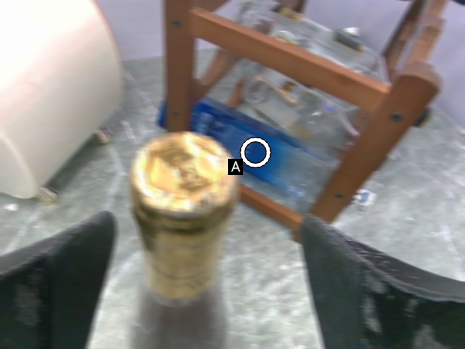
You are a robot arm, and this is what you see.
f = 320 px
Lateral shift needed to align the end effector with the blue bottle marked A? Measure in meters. Right by 0.050 m.
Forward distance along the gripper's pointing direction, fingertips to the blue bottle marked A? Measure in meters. Approx. 0.214 m.
